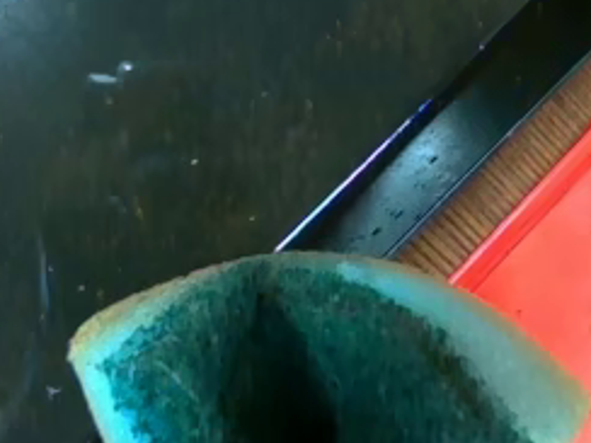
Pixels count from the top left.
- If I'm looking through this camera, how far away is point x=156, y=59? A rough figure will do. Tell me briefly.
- Around 19 centimetres.
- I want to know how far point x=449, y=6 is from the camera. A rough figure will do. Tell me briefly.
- I'd estimate 20 centimetres.
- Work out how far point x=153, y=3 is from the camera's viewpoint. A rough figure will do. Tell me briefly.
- Approximately 18 centimetres.
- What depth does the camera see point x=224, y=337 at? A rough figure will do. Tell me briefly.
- 7 centimetres.
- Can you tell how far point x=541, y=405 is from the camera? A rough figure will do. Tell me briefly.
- Somewhere near 7 centimetres.
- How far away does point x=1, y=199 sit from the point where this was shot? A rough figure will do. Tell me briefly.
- Looks like 18 centimetres.
